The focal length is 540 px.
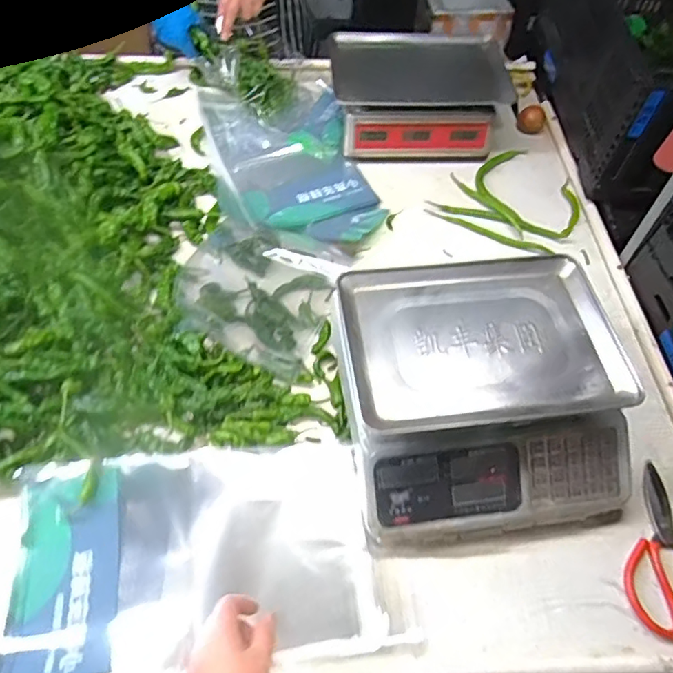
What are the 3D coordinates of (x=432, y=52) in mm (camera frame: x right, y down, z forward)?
(195, -573, 1099)

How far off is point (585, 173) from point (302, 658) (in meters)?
0.940

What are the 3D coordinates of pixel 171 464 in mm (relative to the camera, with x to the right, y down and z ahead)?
(-207, 160, 683)

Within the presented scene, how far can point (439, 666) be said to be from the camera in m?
0.591

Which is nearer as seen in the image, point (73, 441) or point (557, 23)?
point (73, 441)

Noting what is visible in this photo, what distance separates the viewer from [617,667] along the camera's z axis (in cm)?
59.0

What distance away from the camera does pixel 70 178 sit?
0.884 m

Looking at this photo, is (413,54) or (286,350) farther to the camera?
(413,54)

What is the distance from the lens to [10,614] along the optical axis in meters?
0.613

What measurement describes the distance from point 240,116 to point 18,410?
0.767 meters

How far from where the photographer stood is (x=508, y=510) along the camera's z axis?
65.0 cm

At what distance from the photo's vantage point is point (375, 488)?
63.6 centimetres

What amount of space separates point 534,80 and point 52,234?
111.3 cm

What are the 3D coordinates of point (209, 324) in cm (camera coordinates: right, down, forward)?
(-17.9, -1.8, 77.0)

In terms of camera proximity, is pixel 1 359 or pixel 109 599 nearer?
pixel 109 599

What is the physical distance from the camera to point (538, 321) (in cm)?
71.2

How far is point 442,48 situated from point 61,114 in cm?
73.1

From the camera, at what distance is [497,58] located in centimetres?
106.2

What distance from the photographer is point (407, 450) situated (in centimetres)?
63.8

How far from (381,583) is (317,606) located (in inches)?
3.07

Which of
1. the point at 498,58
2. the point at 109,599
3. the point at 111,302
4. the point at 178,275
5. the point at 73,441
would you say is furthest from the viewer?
the point at 498,58

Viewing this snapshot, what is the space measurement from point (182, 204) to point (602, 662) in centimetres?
89.9

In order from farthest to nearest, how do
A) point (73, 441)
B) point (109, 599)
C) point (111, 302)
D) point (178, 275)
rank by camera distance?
point (178, 275)
point (111, 302)
point (73, 441)
point (109, 599)
